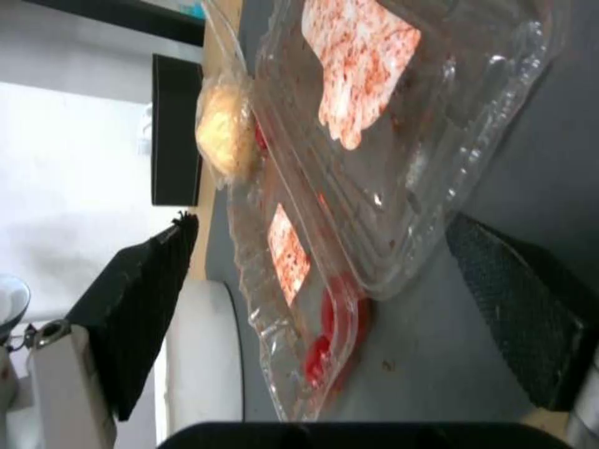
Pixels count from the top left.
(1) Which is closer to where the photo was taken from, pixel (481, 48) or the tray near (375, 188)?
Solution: Going with pixel (481, 48).
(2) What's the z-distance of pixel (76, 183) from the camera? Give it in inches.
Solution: Pixel (76, 183) sits about 27.4 in away.
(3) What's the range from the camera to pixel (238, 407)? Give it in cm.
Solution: About 36.3 cm from the camera.
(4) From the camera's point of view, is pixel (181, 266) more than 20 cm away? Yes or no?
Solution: No
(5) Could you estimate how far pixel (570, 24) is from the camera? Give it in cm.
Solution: About 9.0 cm from the camera.
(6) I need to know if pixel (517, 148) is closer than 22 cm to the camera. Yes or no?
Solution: Yes
